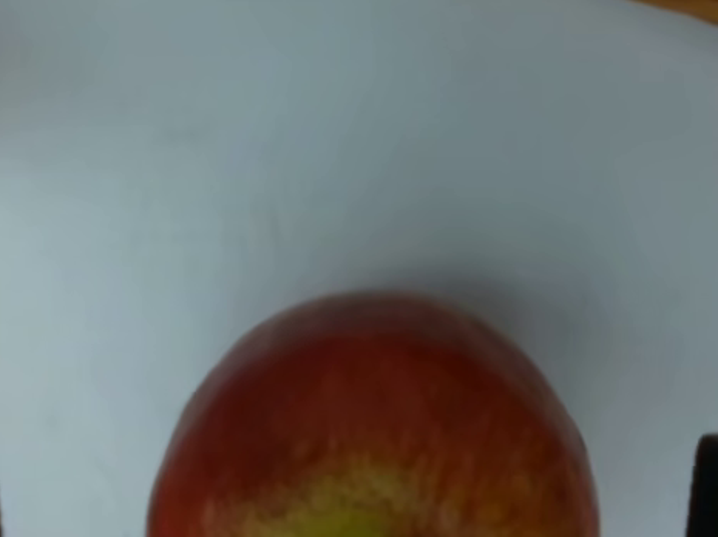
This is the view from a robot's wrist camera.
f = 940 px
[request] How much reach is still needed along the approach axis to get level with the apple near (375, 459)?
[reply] 2.4 cm
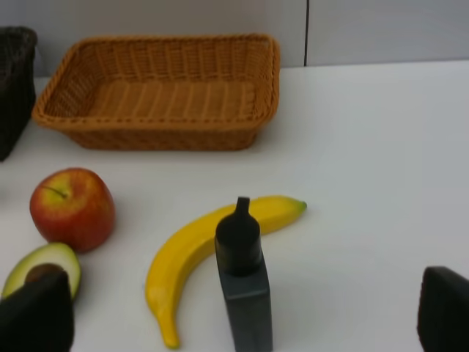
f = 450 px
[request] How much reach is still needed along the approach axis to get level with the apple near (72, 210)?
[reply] 29.3 cm
